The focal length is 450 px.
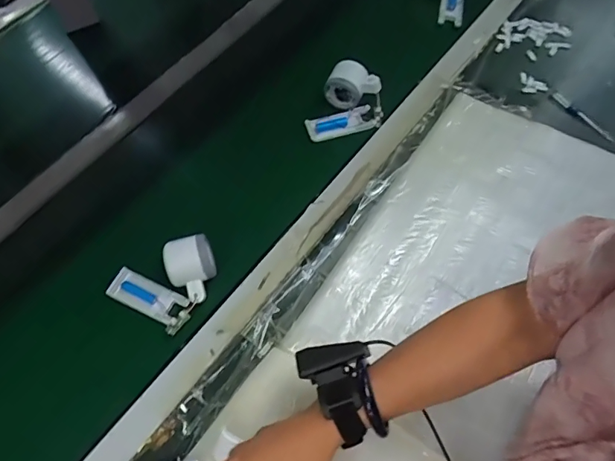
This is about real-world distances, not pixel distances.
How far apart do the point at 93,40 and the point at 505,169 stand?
0.74m

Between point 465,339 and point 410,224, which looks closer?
point 465,339

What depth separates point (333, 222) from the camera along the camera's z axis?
0.62 meters

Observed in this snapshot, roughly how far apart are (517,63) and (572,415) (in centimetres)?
65.9

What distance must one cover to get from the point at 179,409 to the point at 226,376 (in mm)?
64

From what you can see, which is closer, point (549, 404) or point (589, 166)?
point (549, 404)

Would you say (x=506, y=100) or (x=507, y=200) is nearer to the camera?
(x=507, y=200)

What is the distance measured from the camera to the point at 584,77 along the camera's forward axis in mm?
832

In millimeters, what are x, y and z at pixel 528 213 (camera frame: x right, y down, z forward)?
(310, -24, 629)

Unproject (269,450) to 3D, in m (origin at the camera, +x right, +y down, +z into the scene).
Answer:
(-0.034, 0.197, 0.399)

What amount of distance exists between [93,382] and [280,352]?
0.41 meters

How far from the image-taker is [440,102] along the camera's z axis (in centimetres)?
70.6

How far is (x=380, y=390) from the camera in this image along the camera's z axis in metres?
0.39

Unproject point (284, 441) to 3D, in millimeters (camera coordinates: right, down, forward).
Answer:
(-20, 188, 398)

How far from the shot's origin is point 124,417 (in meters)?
0.54

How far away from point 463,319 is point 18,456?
706mm

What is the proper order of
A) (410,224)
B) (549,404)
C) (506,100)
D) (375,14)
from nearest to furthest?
(549,404) → (410,224) → (506,100) → (375,14)

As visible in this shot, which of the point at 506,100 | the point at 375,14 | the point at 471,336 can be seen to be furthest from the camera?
the point at 375,14

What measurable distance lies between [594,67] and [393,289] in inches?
24.09

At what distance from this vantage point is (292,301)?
580 mm

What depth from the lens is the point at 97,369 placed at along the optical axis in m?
0.77

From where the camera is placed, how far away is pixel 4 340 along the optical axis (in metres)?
0.75

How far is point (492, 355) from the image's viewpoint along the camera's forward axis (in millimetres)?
379
